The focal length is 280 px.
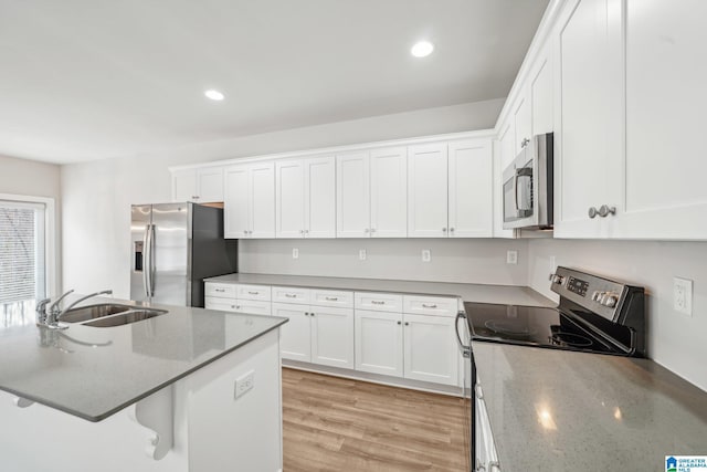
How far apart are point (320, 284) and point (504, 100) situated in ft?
8.31

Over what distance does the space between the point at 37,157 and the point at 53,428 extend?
5.28m

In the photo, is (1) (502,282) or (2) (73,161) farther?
(2) (73,161)

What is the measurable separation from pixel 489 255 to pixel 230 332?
94.8 inches

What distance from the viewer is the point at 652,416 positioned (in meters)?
0.77

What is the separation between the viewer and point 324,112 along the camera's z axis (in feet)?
9.98

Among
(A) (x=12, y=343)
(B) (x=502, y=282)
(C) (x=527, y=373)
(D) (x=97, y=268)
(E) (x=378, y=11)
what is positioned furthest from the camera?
(D) (x=97, y=268)

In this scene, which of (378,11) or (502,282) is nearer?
(378,11)

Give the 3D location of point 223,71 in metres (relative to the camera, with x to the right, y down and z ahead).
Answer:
(-1.04, -1.32, 2.27)

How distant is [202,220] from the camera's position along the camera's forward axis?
3232mm

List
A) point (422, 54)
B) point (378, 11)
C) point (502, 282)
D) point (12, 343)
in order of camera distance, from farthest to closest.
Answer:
point (502, 282) > point (422, 54) > point (378, 11) > point (12, 343)

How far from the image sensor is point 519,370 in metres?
1.05

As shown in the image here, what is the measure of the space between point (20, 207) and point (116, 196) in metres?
1.40

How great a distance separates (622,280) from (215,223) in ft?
11.8

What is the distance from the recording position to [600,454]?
2.10 ft

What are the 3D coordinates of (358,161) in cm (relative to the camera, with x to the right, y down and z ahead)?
(5, -76, 293)

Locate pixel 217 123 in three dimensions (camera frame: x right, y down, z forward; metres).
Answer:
(-1.59, -1.31, 3.31)

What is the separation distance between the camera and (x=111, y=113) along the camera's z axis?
3.01 meters

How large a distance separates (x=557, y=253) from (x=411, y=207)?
1221mm

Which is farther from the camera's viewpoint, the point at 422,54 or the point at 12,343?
the point at 422,54

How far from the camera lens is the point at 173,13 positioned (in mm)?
1675

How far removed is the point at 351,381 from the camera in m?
2.70

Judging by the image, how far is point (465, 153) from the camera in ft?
8.45
